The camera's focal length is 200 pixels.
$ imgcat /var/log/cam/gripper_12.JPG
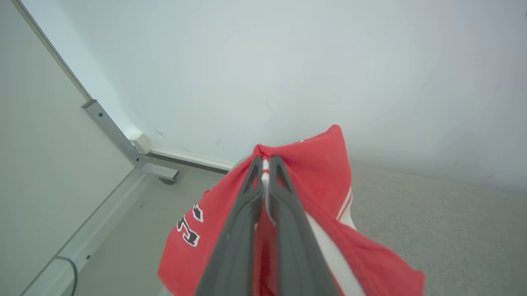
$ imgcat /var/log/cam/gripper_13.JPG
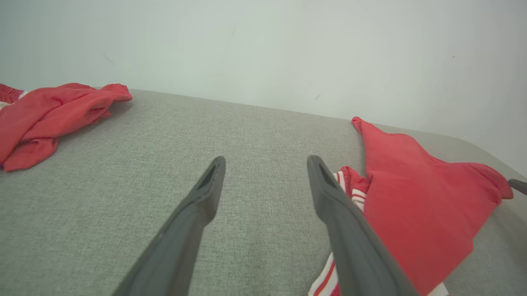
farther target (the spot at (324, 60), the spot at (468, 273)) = spot at (324, 60)
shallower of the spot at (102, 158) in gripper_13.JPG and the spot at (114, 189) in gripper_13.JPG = spot at (114, 189) in gripper_13.JPG
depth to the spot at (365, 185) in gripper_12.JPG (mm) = 364
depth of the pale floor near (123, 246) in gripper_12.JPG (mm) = 675
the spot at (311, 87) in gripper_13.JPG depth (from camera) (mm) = 610
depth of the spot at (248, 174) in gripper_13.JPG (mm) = 242
